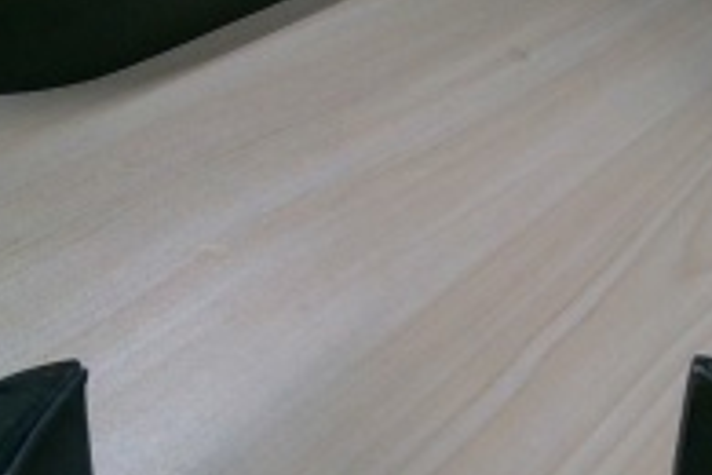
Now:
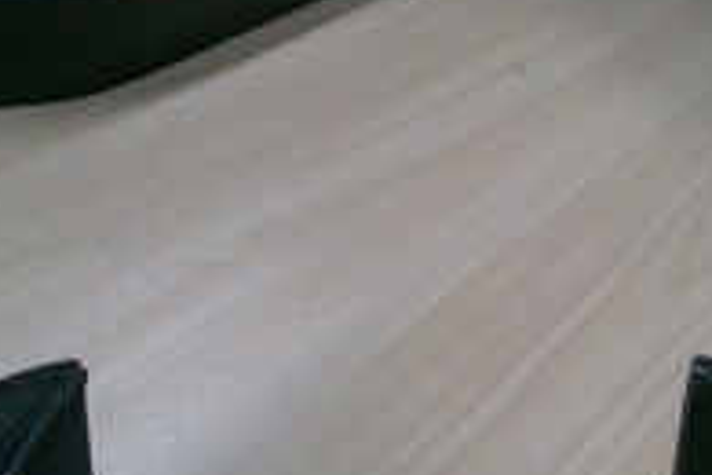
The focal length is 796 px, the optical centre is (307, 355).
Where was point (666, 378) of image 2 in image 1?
[669, 374]
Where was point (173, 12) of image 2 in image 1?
out of view
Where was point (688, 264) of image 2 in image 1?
[694, 256]
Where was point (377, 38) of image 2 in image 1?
[377, 23]
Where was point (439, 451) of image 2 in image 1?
[438, 447]
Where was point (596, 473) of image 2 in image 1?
[599, 469]
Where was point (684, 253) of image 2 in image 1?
[690, 244]
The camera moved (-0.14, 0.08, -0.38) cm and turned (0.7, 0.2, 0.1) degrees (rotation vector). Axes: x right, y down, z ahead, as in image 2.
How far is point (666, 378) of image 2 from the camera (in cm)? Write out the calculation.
In image 1: (669, 374)
Lens distortion: small
Without the rotation = (669, 374) rotated by (-0.7, -0.2, -0.1) degrees = (666, 383)
Disparity in y = 383 − 378 = 5 px, too small to triangulate
Depth ≈ 19.3 cm
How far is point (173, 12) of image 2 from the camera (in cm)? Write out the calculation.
In image 1: out of view, so can't triangulate
Depth ≈ 18.5 cm
